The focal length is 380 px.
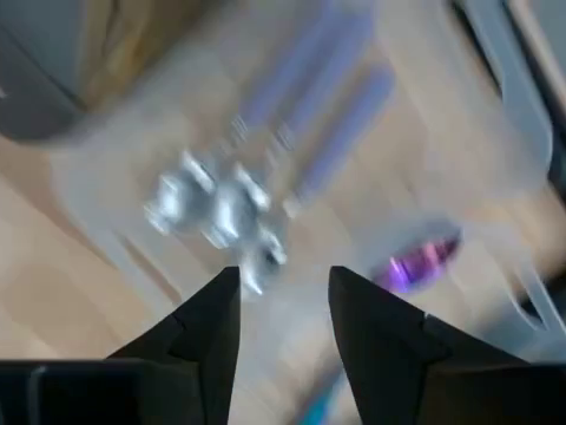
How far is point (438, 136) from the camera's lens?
0.834ft

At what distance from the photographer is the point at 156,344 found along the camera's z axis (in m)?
0.061

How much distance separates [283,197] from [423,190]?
9.5 centimetres

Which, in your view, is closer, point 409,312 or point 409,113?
point 409,312

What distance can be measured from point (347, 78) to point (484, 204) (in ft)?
0.428

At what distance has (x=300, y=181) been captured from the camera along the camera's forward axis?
0.806 ft

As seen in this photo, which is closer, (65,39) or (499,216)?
(65,39)

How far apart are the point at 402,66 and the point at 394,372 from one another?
0.211 meters

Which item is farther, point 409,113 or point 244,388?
point 244,388

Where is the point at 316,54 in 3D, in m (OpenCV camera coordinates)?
(0.019, -0.093, 0.228)

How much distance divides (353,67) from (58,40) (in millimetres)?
169

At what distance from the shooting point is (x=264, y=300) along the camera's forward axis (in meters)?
0.263

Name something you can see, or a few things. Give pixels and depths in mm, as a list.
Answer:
- purple spoon [422, 255]: 266 mm

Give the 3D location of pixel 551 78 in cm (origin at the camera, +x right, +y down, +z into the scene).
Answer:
(17.0, -8.5, 25.4)

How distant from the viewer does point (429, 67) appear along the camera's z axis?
0.242 m

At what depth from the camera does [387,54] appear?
0.235 m

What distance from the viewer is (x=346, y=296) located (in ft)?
0.304

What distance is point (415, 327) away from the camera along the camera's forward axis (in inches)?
2.83
